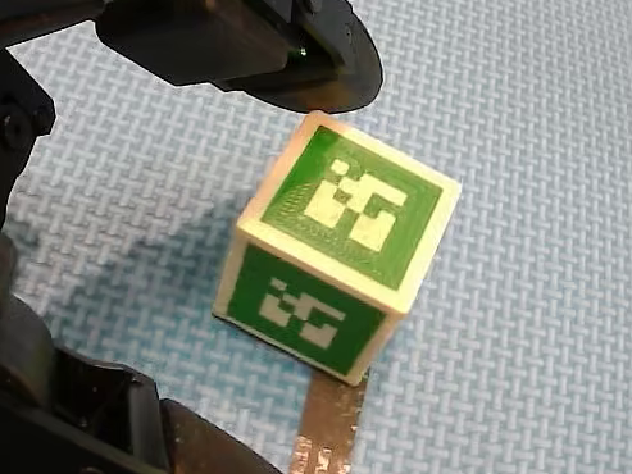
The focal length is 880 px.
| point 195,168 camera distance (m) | 0.192 |
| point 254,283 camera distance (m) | 0.152 |
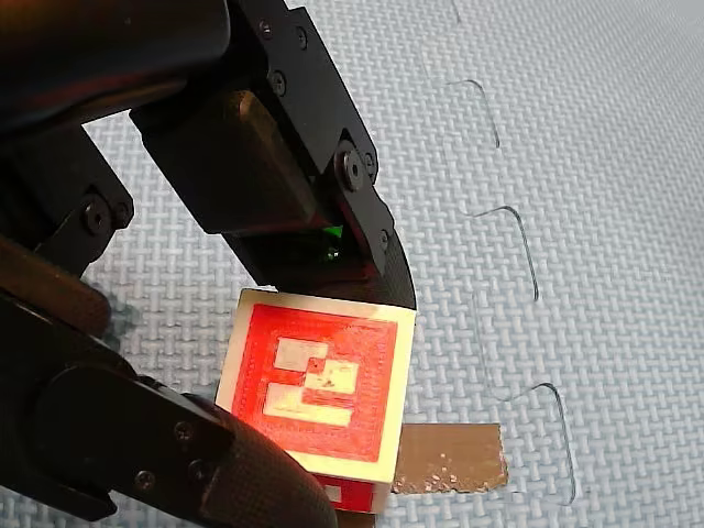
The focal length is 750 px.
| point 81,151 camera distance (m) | 0.126 |
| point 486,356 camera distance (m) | 0.183 |
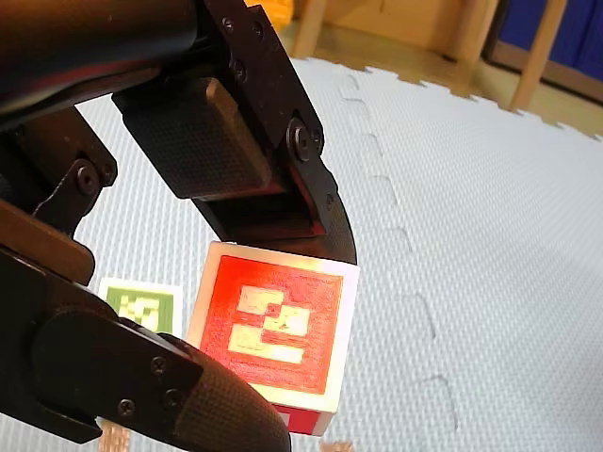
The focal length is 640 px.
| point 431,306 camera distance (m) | 0.329 |
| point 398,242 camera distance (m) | 0.367 |
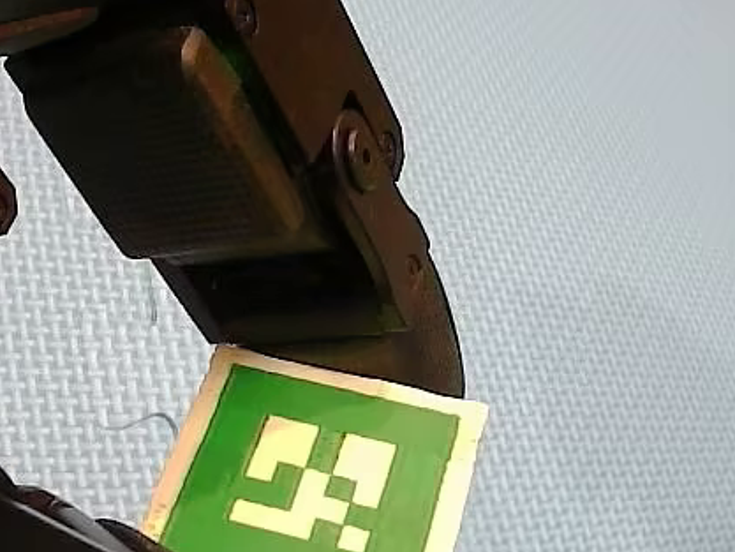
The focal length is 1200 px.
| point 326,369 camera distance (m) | 0.139 |
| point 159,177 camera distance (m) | 0.118 |
